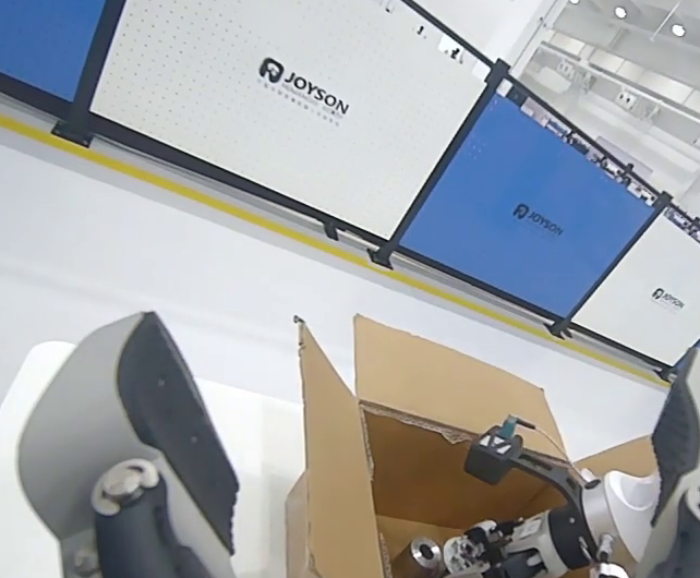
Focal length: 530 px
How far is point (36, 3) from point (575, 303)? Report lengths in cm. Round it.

Estimated: 315 cm.

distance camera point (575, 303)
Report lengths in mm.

I'd estimate 3365 mm.

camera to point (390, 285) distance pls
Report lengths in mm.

The camera is 2709 mm from point (390, 285).

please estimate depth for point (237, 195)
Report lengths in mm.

The camera is 2606 mm from point (237, 195).

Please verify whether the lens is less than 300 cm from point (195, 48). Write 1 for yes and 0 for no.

1

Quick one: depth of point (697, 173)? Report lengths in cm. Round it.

605 cm or so.

